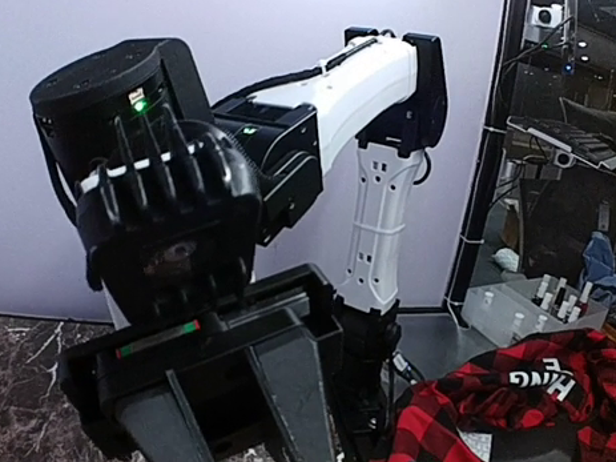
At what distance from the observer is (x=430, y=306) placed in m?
0.853

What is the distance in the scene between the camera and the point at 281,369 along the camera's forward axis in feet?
0.435

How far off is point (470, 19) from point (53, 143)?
690 mm

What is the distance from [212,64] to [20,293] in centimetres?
52.7

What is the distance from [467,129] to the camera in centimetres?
73.0

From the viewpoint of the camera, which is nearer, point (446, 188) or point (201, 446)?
point (201, 446)

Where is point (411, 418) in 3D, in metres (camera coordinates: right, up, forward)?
(0.117, -0.213, 0.480)

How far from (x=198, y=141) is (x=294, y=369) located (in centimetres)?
7.8

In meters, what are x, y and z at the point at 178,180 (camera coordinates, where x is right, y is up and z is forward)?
(-0.024, 0.009, 0.081)

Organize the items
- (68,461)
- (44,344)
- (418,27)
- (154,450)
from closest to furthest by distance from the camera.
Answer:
(154,450) → (68,461) → (44,344) → (418,27)

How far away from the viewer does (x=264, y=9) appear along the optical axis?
2.026ft

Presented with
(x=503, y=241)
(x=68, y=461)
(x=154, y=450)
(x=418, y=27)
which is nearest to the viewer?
(x=154, y=450)

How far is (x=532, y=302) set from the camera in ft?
2.531

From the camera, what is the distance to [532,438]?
0.514 m

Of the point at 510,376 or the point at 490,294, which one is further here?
the point at 490,294

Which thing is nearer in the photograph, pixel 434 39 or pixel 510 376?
pixel 434 39

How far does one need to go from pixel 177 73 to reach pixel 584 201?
157.5 cm

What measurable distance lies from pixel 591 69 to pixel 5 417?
5.161 metres

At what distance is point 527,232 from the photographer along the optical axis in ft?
4.594

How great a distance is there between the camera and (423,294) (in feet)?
2.761

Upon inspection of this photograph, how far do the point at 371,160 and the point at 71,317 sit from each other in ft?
1.997

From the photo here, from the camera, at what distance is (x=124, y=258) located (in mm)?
83

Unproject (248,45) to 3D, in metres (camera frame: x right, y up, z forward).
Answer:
(-0.089, 0.272, 0.634)
